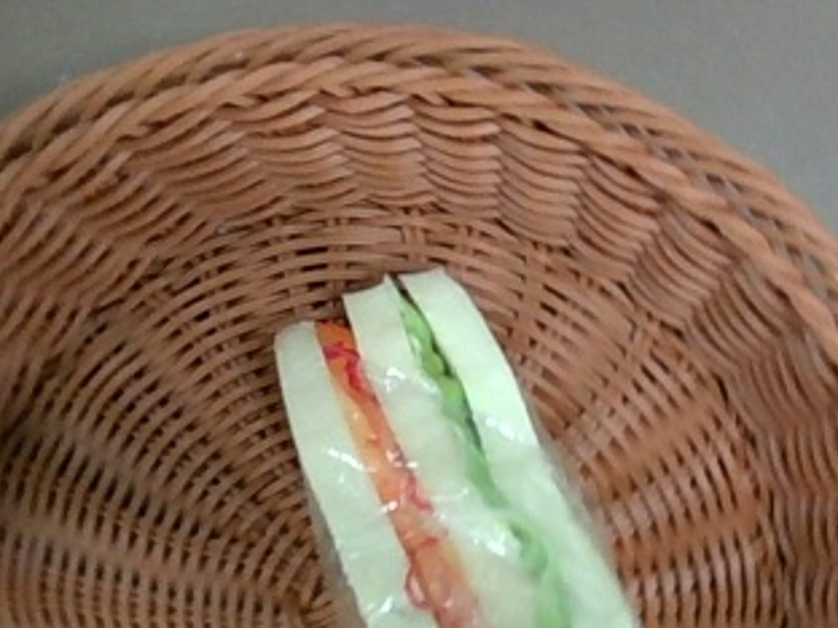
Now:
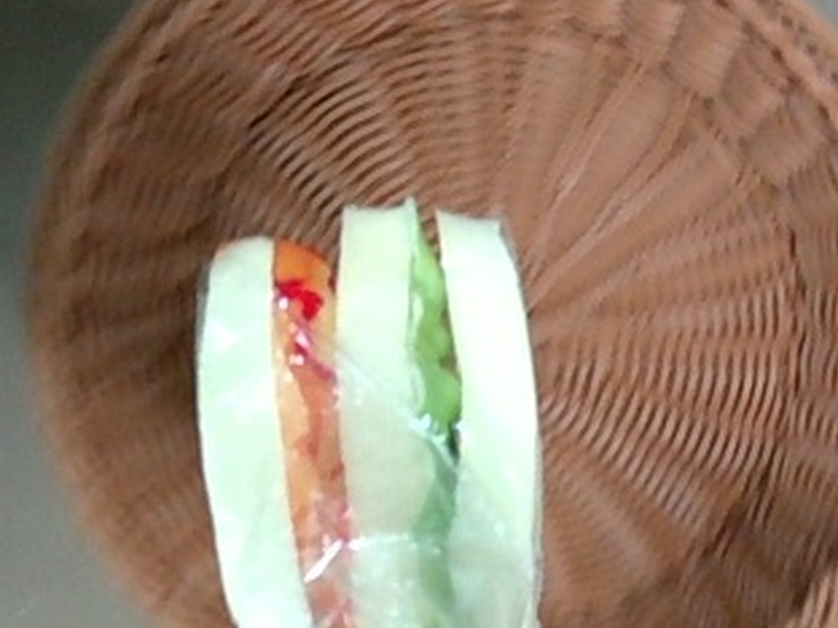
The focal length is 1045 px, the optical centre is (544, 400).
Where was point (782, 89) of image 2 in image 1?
[652, 212]
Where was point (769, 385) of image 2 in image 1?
[747, 568]
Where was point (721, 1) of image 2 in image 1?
[540, 125]
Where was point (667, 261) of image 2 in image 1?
[575, 455]
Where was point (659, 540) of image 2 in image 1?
out of view
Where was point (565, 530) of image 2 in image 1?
out of view
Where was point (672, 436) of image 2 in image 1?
out of view
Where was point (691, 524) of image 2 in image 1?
out of view
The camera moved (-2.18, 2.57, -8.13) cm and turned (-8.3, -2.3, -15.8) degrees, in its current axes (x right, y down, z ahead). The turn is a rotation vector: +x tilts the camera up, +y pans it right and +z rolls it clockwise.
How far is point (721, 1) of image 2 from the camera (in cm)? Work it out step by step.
In image 1: (540, 125)
Lens distortion: small
With the camera's turn undone = (540, 125) rotated by (8.3, 2.3, 15.8) degrees = (683, -27)
Parallax in x = 683 − 721 = -38 px
Pixels from centre = 683 − 544 = 139 px
Depth = (focal length × move right − pixels from centre × move ahead) ÷ parallax = (1045 × (-2.18) − 139 × (-8.13)) ÷ (-38) = (-2278.1 − (-1130.07)) ÷ (-38) = -1148.03 ÷ (-38) = 30.2 cm
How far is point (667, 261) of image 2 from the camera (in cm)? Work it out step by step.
In image 1: (575, 455)
Lens distortion: small
With the camera's turn undone = (575, 455) rotated by (8.3, 2.3, 15.8) degrees = (621, 317)
Parallax in y = 317 − 261 = 56 px
Pixels from centre = 317 − 400 = -83 px
Depth = (focal length × move down − pixels from centre × move ahead) ÷ parallax = (1045 × 2.57 − (-83) × (-8.13)) ÷ 56 = (2685.65 − 674.79) ÷ 56 = 2010.86 ÷ 56 = 35.9 cm
